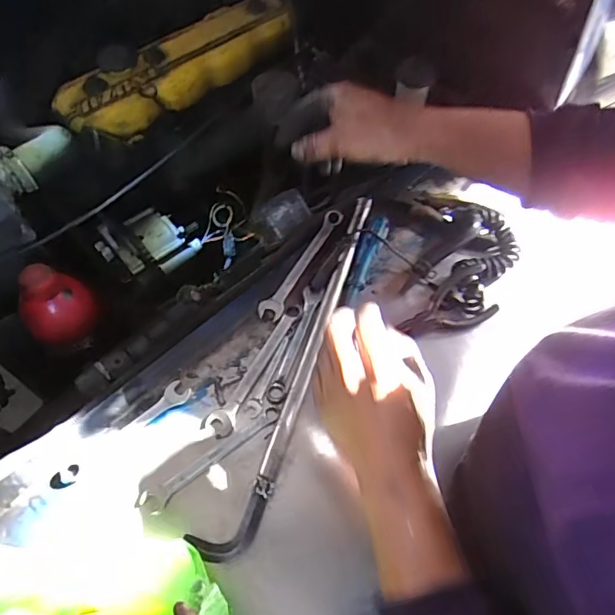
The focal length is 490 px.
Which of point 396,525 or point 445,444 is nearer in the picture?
point 396,525

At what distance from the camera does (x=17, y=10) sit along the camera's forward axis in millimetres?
924

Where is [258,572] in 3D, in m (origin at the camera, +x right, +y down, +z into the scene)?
(-0.044, 0.241, 0.444)

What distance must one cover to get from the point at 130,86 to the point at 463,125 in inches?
23.97

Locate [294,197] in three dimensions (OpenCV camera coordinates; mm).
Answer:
(-18, -143, 639)

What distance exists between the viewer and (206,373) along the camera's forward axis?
538 mm

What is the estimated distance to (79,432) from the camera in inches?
19.76

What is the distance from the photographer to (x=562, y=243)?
589 millimetres

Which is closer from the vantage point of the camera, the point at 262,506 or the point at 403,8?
the point at 262,506

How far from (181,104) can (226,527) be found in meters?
0.732

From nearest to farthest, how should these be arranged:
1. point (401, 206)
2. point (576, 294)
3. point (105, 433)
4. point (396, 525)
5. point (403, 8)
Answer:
point (396, 525) → point (105, 433) → point (576, 294) → point (401, 206) → point (403, 8)

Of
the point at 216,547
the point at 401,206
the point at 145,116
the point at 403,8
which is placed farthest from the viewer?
the point at 145,116

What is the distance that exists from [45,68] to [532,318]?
3.500ft

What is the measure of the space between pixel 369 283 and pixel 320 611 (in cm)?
34.0

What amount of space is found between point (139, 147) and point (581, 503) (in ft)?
2.695

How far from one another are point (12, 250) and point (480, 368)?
0.580 m

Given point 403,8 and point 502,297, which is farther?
point 403,8

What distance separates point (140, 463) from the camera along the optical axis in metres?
0.493

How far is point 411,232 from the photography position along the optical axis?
2.055ft

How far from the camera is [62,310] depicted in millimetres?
648

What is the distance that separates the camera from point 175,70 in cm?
83.2

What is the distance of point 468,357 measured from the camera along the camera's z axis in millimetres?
552

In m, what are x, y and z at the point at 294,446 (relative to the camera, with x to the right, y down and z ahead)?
(-0.014, 0.142, 0.500)
